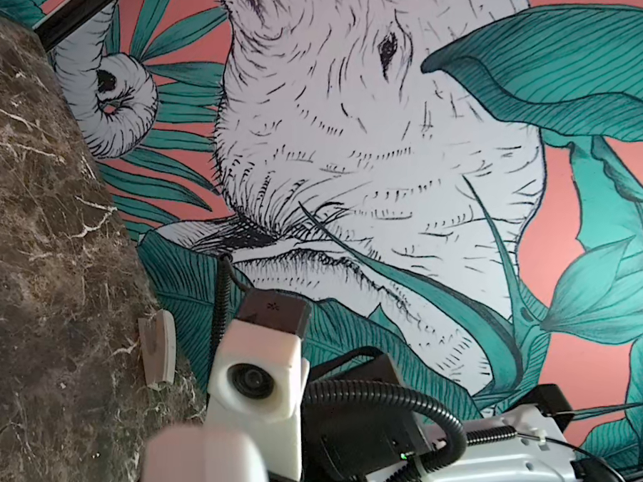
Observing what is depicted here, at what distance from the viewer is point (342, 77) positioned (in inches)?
31.29

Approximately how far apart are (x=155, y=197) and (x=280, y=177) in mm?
221

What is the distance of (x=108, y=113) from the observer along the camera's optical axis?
0.81 meters

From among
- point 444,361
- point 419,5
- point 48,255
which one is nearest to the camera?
point 48,255

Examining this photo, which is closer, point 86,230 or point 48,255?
point 48,255

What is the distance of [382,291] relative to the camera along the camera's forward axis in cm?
82.3

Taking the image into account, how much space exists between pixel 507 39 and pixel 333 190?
291 mm

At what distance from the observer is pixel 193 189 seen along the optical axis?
0.81 m

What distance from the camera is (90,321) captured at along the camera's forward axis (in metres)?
0.54

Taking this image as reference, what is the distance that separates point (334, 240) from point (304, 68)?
25.7 centimetres

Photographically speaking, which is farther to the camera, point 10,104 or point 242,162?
point 242,162

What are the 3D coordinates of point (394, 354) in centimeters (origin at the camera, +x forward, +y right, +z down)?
(83.3, 10.9, 17.4)

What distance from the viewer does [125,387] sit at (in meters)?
0.55

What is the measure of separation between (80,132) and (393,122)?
49.0 cm

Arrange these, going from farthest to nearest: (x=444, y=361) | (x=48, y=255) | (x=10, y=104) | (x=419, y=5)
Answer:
1. (x=444, y=361)
2. (x=419, y=5)
3. (x=10, y=104)
4. (x=48, y=255)

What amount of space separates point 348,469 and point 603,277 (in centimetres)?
64.4

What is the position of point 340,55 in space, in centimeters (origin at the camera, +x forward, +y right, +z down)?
(79.3, 1.7, -26.2)

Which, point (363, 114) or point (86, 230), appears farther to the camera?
point (363, 114)

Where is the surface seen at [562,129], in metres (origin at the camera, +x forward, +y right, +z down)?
(0.788, 0.311, -0.137)

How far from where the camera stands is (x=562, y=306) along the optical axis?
0.82 metres

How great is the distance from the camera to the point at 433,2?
30.75 inches

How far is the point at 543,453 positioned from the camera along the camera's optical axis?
1.392ft

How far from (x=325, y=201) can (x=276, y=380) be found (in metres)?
0.63
